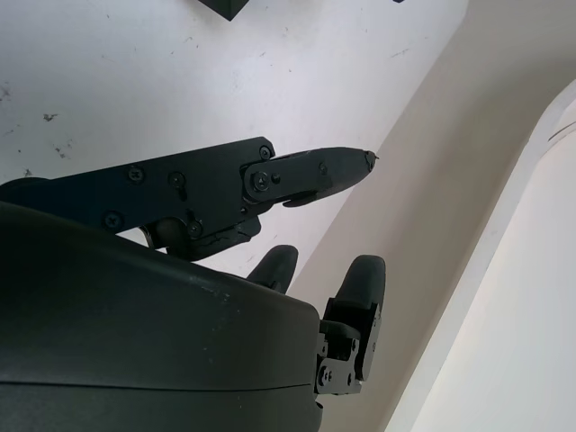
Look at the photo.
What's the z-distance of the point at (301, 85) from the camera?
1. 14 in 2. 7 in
1
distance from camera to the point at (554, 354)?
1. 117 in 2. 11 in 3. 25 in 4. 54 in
3
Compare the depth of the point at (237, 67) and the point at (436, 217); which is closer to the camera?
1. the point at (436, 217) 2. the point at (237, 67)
2
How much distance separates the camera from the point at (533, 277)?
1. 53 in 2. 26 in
2
